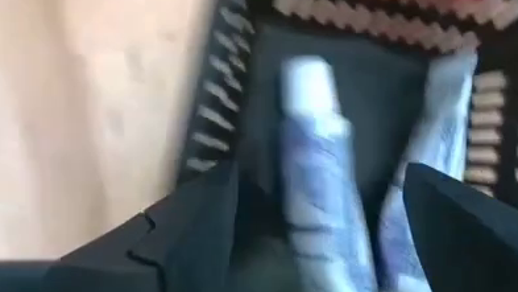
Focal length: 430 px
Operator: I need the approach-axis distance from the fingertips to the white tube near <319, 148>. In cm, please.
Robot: Approximately 2.6 cm
